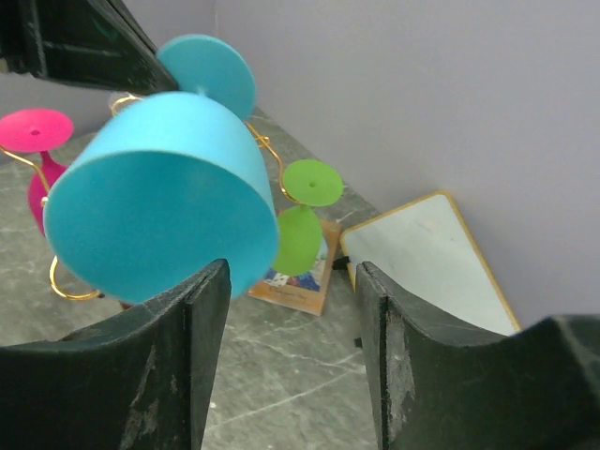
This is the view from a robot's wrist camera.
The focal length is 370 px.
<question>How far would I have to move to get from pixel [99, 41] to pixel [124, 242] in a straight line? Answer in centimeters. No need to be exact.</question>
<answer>It's about 16 centimeters.</answer>
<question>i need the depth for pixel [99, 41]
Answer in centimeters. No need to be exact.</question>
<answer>Depth: 23 centimeters.</answer>
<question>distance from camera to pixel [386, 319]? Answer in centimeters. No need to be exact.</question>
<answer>Around 10 centimeters.</answer>
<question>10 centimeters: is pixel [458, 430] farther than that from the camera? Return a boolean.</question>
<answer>False</answer>
